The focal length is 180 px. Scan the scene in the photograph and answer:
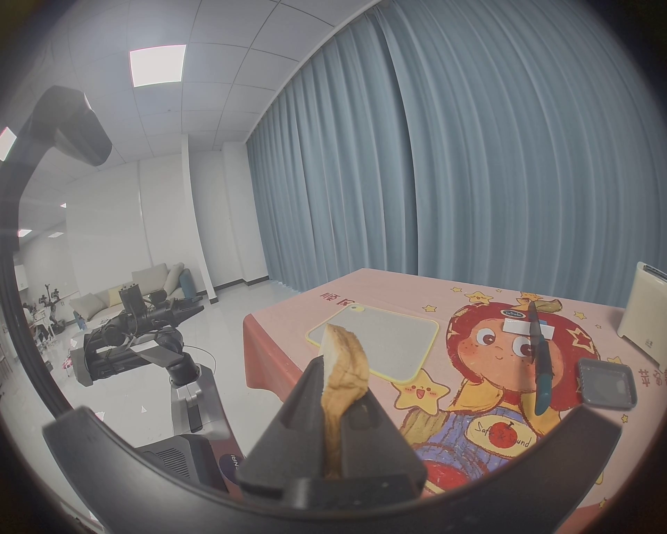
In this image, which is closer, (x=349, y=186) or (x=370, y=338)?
(x=370, y=338)

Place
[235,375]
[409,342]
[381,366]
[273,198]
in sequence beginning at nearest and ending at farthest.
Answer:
[381,366] < [409,342] < [235,375] < [273,198]

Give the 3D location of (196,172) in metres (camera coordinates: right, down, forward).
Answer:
(-2.663, -1.856, 2.750)

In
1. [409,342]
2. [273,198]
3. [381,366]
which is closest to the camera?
[381,366]

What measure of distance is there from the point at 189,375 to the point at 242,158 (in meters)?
3.92

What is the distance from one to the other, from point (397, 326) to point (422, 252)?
2.723 feet

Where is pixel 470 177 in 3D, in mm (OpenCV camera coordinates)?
(752, -490, 778)

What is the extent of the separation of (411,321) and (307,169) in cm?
186.8

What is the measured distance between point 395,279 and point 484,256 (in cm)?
62.8

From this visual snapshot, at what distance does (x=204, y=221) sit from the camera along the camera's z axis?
2.96 metres

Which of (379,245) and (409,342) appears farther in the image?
(379,245)

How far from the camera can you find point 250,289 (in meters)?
3.16

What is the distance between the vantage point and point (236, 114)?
2.03 meters

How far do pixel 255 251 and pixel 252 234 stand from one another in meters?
0.36

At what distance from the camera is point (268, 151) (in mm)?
2372

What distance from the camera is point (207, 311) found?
2.36 metres

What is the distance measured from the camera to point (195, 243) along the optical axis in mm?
2452

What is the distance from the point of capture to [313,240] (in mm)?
2018

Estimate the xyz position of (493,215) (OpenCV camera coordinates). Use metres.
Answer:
(0.820, -0.266, 0.716)

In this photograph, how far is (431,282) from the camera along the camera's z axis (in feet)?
1.87

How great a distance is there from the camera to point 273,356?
33.4 cm

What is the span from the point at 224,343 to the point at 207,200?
9.244ft

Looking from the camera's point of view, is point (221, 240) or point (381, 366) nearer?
point (381, 366)
